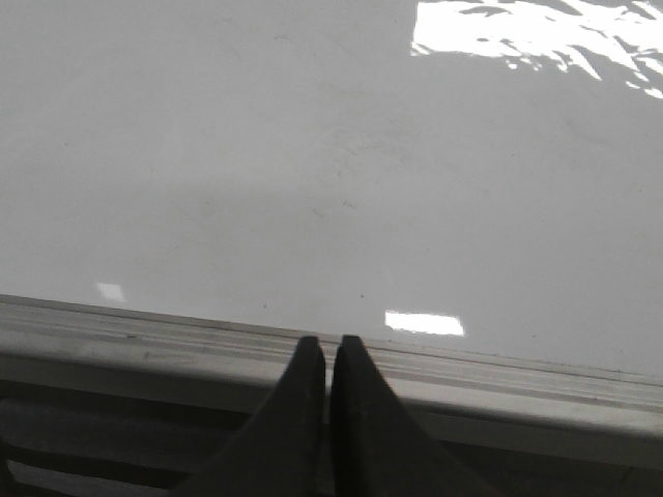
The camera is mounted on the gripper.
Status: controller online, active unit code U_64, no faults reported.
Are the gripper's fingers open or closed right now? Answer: closed, or nearly so
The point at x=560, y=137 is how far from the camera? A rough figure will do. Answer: 184 millimeters
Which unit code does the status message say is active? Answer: U_64
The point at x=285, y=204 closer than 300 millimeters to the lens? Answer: yes
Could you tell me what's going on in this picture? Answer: A smooth, pale surface with small specks fills most of the view, with bright patches of light on it. A light metallic-looking edge runs along its lower side, with a darker area beyond. Dark, tapered gripper fingers reach in from the bottom.
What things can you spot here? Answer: pale surface, metallic-looking edge, dark gripper fingers, bright light patches
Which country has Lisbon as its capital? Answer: Portugal
